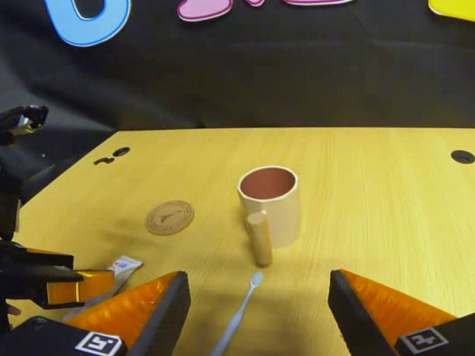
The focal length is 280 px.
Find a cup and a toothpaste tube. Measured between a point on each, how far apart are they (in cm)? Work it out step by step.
Cup: at (271, 183), depth ≈ 40.9 cm
Toothpaste tube: at (127, 263), depth ≈ 37.9 cm
Difference across the image ≈ 26.9 cm
Depth difference = 40.9 − 37.9 = 3.0 cm
Straight-line distance = √(difference across the image² + depth difference²) = √(26.9² + 3.0²) = 27.1 cm
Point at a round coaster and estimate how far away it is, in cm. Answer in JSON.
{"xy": [169, 218], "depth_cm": 47.6}
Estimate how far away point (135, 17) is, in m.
0.553
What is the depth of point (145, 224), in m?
0.466
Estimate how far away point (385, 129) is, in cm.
64.0
